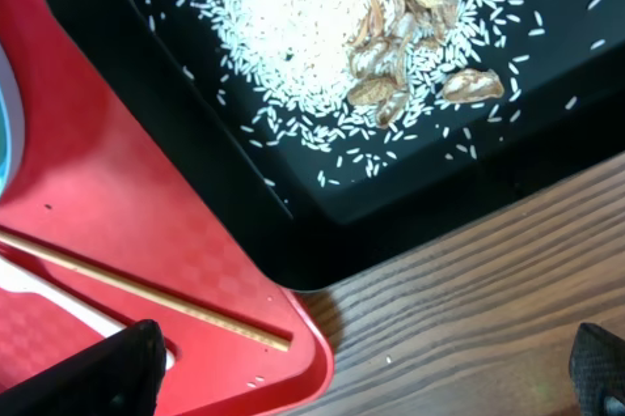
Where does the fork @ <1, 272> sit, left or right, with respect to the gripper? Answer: left
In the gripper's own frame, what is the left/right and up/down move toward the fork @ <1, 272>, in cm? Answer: 23.8 centimetres left, 9.3 centimetres down
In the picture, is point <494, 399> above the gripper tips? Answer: no
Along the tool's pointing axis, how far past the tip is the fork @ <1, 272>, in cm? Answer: 15.2 centimetres
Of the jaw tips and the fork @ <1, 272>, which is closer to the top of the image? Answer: the fork @ <1, 272>
